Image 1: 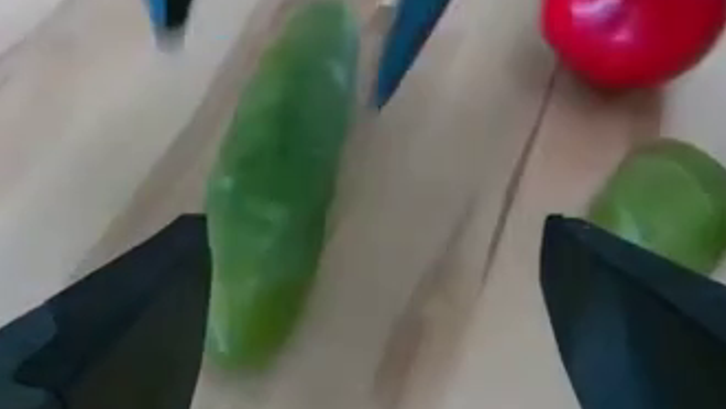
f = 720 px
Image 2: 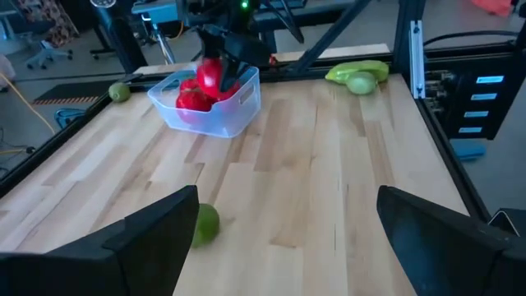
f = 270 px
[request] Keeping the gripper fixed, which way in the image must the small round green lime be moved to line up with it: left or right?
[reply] right
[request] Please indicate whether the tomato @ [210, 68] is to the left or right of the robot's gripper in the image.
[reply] left
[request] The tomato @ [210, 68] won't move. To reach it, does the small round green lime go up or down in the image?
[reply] up
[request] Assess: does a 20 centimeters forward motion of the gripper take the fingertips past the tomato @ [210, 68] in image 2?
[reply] no
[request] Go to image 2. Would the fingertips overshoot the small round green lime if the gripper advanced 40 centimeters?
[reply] yes
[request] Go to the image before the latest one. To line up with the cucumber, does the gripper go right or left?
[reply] left
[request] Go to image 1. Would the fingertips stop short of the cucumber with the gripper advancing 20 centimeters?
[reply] no
